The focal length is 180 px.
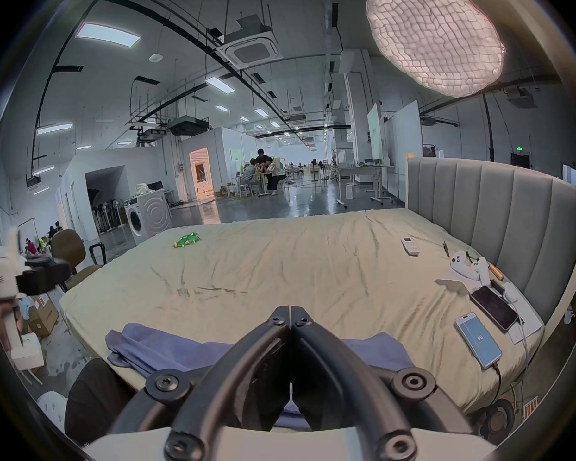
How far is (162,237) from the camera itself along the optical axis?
1160 millimetres

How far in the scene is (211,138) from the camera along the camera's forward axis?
21.498ft

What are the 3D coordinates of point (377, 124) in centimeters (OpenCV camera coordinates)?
(198.0, -235.9, 321.3)

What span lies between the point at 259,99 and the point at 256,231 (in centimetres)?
774.0

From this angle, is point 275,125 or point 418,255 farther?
point 275,125

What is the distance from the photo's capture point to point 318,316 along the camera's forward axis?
1.267ft

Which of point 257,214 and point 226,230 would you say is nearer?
point 226,230

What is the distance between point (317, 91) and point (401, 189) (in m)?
6.324

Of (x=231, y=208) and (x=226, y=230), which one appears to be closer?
(x=226, y=230)

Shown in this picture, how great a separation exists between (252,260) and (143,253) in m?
0.804

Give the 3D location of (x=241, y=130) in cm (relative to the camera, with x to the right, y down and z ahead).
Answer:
(-210.1, -449.1, 716.0)

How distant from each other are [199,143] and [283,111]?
12.902 feet

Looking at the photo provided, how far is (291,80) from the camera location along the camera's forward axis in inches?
236.84

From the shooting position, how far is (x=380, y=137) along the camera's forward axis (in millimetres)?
3233

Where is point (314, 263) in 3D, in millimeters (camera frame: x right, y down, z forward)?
(91, 116, 613)

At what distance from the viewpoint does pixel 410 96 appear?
4.804 m

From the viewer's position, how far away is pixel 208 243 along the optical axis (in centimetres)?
91.2

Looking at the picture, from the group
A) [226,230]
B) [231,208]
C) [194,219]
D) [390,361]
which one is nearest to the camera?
[390,361]

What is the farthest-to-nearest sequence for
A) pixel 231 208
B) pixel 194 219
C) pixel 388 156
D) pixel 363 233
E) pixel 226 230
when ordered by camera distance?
pixel 231 208
pixel 194 219
pixel 388 156
pixel 226 230
pixel 363 233

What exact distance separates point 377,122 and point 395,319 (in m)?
4.249

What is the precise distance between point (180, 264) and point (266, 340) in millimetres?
806

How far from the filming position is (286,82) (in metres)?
6.127

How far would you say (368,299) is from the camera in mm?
408
